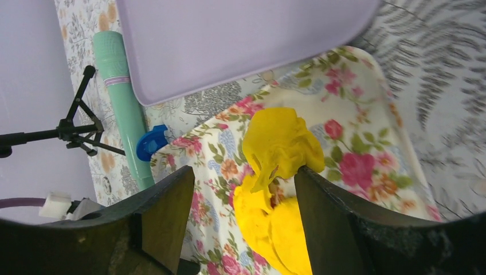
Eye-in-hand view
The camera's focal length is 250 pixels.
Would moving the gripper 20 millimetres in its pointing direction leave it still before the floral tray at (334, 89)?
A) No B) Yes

B) Yes

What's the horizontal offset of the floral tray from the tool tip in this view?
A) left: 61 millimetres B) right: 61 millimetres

B) right: 61 millimetres

